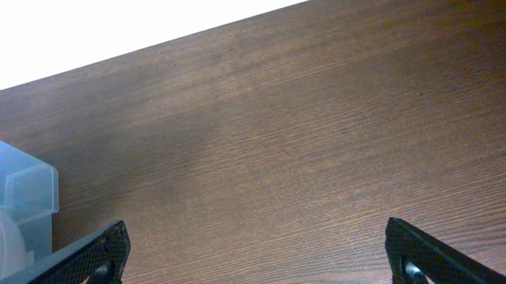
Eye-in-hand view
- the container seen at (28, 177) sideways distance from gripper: Left: 31.7 cm
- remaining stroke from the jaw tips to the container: 23.3 cm
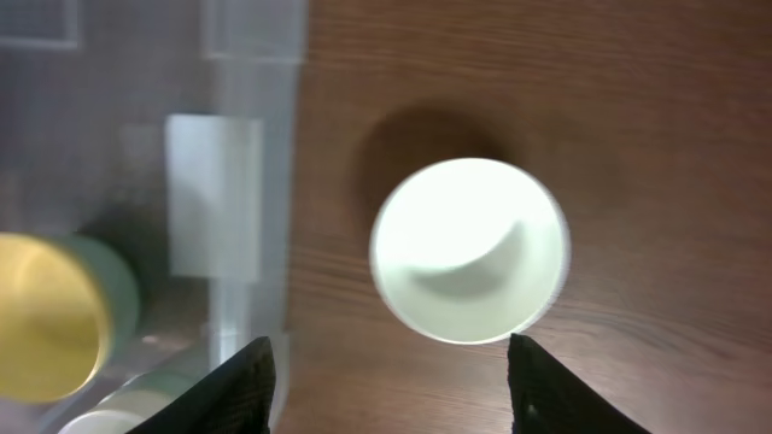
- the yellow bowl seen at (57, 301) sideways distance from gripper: Left: 25.7 cm
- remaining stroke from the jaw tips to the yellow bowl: 17.5 cm
